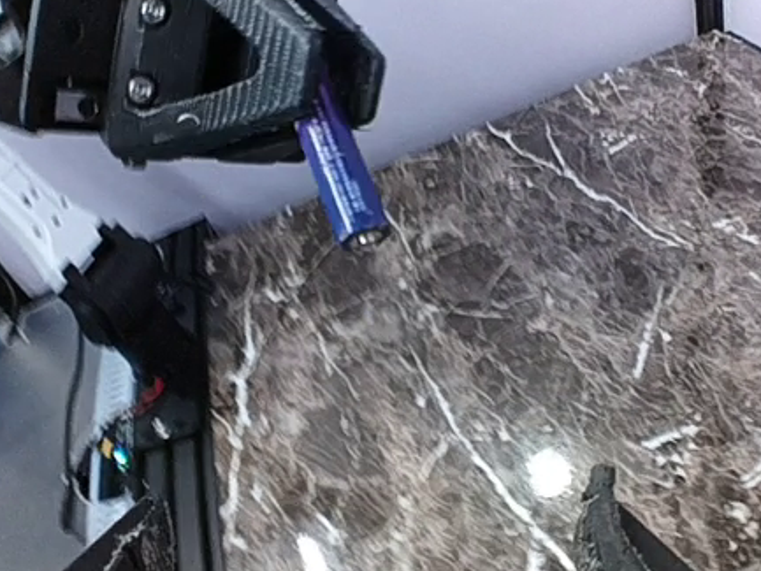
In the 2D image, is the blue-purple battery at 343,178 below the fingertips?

No

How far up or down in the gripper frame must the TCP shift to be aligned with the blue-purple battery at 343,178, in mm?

Up by 48 mm

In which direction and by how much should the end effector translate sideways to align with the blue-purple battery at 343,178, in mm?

Left by 6 mm

